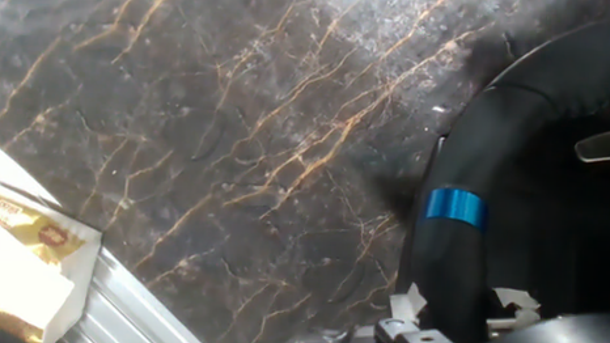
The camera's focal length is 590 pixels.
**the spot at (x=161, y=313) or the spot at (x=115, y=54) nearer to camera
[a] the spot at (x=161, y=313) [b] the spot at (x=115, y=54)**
[b] the spot at (x=115, y=54)

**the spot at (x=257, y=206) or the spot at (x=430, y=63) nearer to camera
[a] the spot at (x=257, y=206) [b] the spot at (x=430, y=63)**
[b] the spot at (x=430, y=63)

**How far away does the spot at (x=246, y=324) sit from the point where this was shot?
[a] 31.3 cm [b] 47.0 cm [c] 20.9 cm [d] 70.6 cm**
[b] 47.0 cm

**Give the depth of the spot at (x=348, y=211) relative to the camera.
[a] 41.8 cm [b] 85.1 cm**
[a] 41.8 cm

